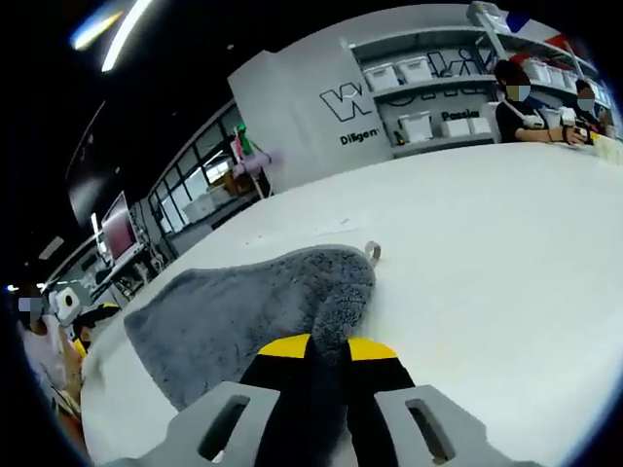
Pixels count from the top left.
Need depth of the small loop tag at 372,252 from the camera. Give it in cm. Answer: approximately 22 centimetres
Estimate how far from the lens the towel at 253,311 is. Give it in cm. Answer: approximately 15 centimetres
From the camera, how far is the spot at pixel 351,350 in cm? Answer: approximately 9 centimetres
